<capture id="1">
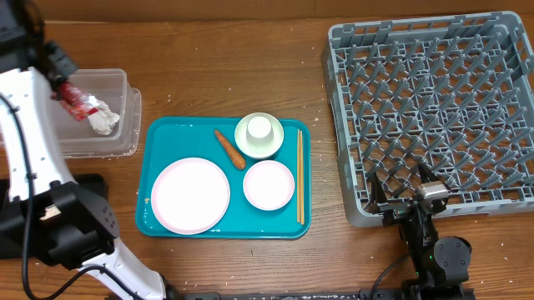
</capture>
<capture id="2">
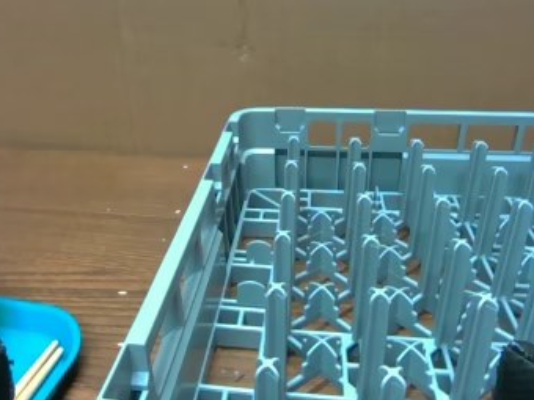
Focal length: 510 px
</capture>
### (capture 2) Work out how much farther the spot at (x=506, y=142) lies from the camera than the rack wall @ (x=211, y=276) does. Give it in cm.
18.2cm

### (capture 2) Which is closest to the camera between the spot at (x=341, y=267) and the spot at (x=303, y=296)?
the spot at (x=303, y=296)

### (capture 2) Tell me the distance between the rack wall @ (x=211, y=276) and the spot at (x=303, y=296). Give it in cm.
9.5cm

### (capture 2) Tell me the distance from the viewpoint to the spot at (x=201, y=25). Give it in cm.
58.1cm

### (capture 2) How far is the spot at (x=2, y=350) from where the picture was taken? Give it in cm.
9.4cm

